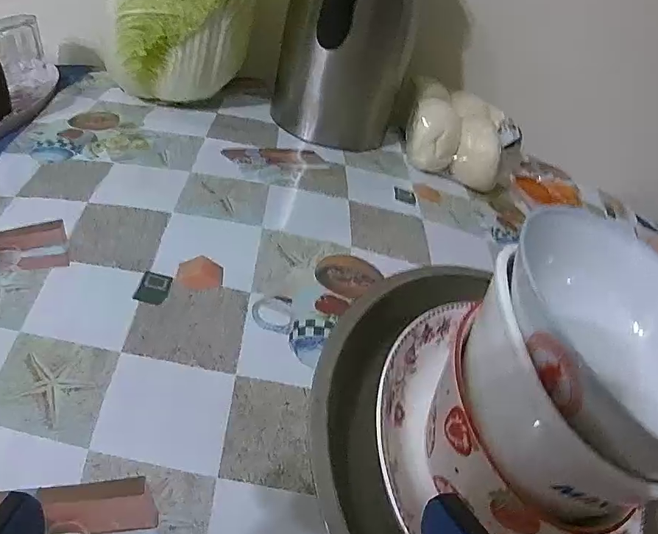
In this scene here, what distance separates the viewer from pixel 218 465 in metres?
0.200

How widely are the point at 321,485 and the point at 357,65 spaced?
1.210 feet

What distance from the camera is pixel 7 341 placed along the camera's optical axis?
0.689 ft

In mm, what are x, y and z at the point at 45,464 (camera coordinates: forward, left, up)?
(171, 136, -92)

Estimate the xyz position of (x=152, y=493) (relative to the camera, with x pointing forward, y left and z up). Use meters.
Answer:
(0.180, 0.081, -0.105)

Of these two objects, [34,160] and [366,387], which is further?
[34,160]

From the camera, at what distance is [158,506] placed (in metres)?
0.176

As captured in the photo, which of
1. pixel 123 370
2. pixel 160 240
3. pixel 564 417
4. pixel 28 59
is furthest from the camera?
pixel 28 59

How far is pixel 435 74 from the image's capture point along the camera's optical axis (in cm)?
53.6

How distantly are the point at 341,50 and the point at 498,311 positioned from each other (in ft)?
1.079

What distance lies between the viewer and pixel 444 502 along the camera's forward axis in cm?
9.7

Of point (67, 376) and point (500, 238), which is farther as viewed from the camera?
point (500, 238)

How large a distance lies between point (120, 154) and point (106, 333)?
0.636 ft

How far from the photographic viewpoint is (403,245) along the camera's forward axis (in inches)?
14.13

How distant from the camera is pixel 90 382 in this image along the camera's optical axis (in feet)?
0.689

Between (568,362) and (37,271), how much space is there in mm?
291

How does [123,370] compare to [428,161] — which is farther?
[428,161]

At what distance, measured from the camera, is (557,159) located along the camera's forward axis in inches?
23.60

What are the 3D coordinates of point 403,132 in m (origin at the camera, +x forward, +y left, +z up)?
(0.524, -0.093, 0.162)

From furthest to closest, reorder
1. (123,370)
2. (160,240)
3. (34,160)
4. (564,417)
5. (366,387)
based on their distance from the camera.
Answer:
(34,160) > (160,240) > (123,370) > (366,387) > (564,417)

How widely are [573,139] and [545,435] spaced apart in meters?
0.598

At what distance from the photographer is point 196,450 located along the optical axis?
7.96 inches

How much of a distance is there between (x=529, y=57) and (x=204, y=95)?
0.408 metres
